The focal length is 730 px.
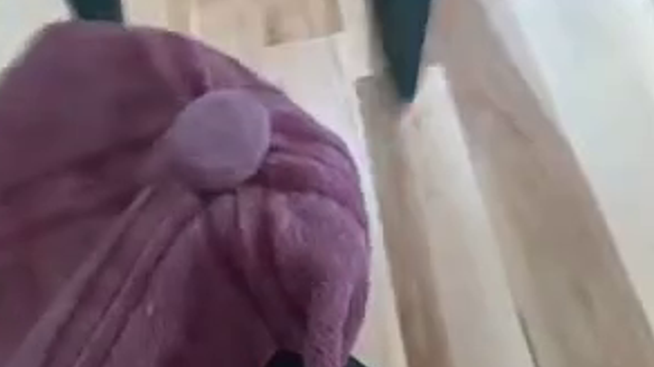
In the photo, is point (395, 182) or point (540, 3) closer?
point (395, 182)

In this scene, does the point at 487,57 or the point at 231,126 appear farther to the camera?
the point at 487,57

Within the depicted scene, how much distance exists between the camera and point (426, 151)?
0.34 metres

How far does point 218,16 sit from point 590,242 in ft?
0.82

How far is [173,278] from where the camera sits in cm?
11.0

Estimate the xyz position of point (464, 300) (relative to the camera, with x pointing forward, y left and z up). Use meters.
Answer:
(0.286, -0.053, -0.046)

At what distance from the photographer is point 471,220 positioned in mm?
313

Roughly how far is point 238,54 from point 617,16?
195 millimetres

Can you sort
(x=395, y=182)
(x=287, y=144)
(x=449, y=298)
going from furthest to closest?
(x=395, y=182)
(x=449, y=298)
(x=287, y=144)

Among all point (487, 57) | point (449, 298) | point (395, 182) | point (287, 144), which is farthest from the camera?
point (487, 57)

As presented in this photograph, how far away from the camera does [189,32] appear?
0.43 meters

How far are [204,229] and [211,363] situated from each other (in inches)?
0.81

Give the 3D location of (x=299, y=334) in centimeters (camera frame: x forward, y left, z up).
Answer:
(10.3, 0.4, -2.2)

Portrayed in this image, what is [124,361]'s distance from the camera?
10.8 cm

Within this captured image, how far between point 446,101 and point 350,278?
0.879ft

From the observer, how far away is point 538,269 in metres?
0.29

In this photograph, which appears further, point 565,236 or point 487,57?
point 487,57

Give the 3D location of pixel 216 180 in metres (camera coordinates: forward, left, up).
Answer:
(0.113, 0.018, 0.000)

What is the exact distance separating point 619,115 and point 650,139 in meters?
0.02

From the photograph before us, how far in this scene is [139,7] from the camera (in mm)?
454

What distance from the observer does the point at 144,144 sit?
0.12m

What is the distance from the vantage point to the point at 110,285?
0.369 feet
